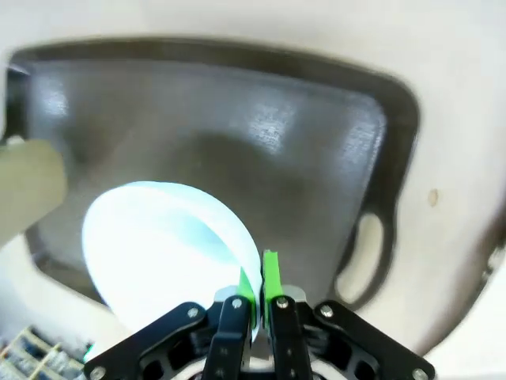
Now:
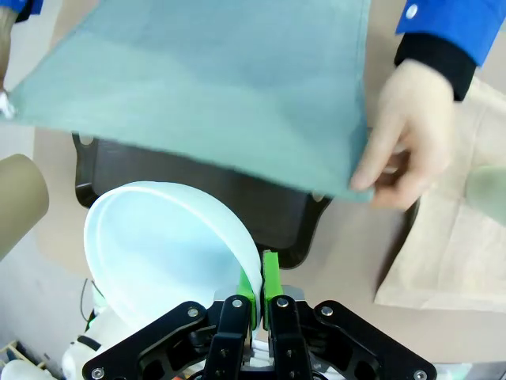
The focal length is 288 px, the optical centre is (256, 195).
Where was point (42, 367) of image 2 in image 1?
[58, 349]
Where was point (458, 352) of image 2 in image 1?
out of view
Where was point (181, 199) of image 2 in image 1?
moved
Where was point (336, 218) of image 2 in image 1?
[366, 308]
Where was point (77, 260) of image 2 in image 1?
[55, 314]
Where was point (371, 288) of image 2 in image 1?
hidden
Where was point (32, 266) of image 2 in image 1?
hidden
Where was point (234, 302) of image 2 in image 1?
on the gripper
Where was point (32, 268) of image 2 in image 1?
hidden
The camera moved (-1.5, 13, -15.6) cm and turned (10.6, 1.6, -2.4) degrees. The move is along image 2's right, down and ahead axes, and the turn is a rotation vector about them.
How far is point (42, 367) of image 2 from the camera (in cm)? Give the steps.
Same point in image 1: (58, 349)
Lens distortion: too large to triangulate
Estimated depth ≈ 191.8 cm
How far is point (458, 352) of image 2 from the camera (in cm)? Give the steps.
Same point in image 1: out of view, so can't triangulate
Estimated depth ≈ 39.1 cm
